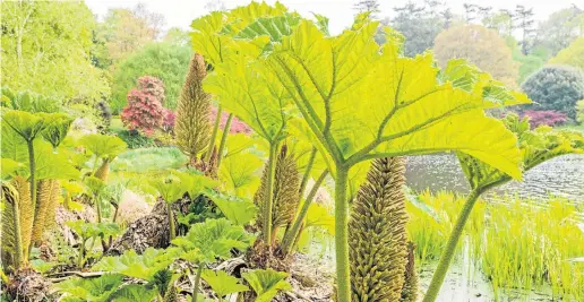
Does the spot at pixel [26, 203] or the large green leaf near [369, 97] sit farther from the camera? The spot at pixel [26, 203]
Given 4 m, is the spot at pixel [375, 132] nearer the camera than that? Yep
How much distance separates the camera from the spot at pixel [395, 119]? 2.67 m
